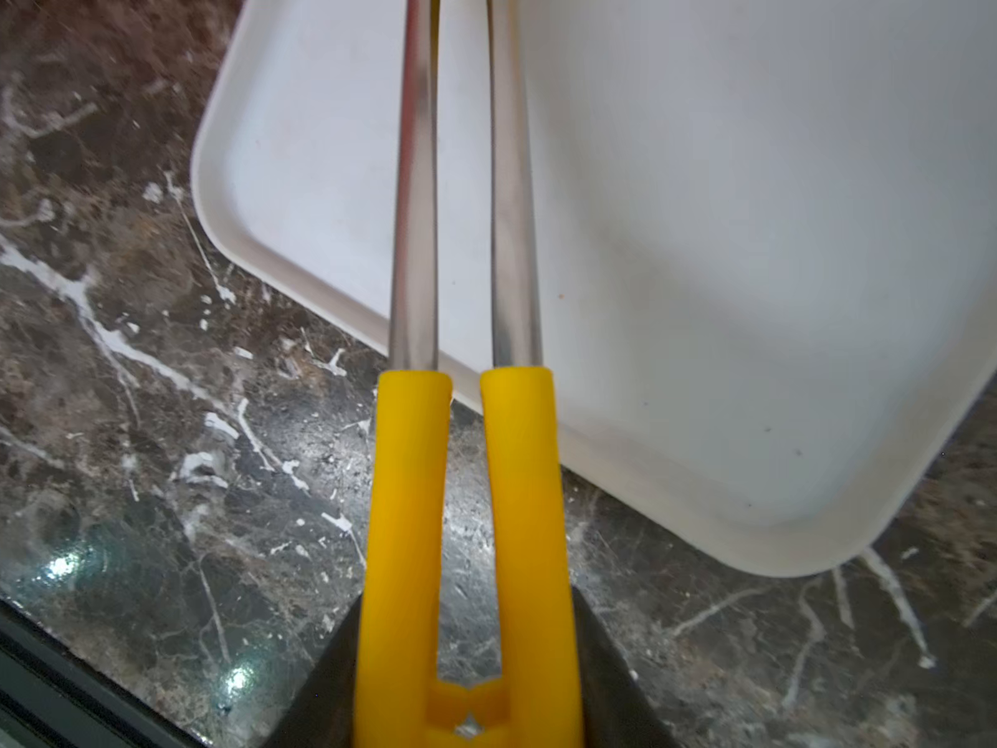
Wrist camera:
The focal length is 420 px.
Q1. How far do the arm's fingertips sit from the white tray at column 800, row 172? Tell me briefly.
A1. The white tray sits 15.7 cm from the gripper's fingertips.

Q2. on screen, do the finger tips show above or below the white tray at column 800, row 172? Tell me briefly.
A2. In the image, the finger tips are below the white tray at column 800, row 172.

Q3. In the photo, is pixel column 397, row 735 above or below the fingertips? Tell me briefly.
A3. Pixel column 397, row 735 appears below the fingertips in the photo.

